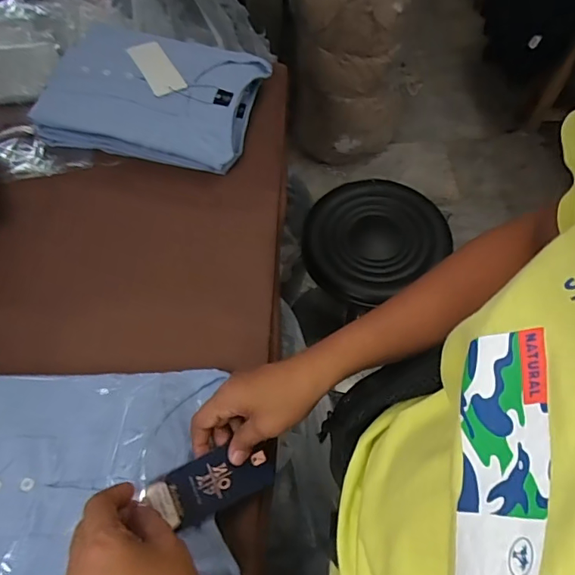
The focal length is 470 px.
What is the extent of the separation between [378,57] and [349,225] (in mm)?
616

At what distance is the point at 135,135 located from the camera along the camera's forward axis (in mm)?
602

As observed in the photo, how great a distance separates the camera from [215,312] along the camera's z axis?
530mm

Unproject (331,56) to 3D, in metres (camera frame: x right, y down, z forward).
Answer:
(0.125, -0.665, 1.354)

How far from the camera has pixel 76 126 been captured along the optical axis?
0.612 meters

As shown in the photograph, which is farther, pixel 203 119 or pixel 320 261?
pixel 320 261

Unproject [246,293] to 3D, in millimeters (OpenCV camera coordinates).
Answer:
(-47, 7, 541)

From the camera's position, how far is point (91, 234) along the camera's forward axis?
0.578 meters

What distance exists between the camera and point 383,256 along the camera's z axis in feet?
3.256

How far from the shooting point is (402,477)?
0.286 meters

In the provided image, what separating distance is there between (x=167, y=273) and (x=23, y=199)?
22.3cm

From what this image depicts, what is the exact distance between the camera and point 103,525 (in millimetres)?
276

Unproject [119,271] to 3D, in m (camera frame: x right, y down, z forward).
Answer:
(-0.198, -0.018, 0.555)

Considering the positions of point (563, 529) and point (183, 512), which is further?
point (183, 512)

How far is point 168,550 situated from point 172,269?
13.17 inches

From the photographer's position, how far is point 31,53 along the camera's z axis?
66.3 centimetres

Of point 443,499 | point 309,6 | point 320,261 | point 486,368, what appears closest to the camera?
point 486,368

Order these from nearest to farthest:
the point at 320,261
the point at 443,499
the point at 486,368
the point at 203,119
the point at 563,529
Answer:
1. the point at 563,529
2. the point at 486,368
3. the point at 443,499
4. the point at 203,119
5. the point at 320,261

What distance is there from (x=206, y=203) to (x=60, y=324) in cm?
22.9

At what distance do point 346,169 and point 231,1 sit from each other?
3.095 feet

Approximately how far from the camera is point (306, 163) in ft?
5.553

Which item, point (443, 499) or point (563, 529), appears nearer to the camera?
point (563, 529)

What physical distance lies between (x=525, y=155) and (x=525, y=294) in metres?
1.846
